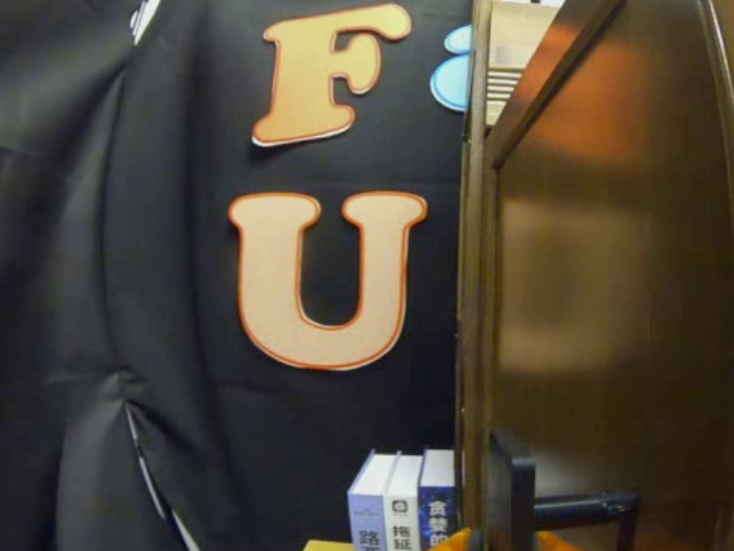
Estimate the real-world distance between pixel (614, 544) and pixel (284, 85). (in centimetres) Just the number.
85.3
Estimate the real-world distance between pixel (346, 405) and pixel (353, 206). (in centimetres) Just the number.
34.5
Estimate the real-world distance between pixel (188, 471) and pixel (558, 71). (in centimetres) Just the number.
88.9
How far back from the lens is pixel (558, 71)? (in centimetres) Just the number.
21.8
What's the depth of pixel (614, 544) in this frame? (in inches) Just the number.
4.9
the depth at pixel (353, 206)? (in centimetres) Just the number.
74.4
